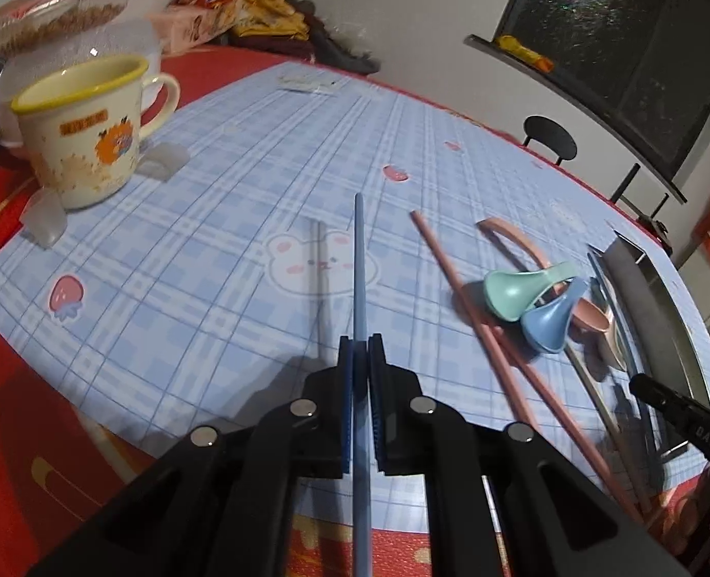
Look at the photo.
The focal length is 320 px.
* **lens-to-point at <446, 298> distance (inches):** 8
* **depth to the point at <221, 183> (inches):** 8
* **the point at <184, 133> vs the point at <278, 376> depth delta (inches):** 4
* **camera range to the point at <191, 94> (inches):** 11
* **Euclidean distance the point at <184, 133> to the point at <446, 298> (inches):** 10
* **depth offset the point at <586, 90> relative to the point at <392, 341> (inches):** 31
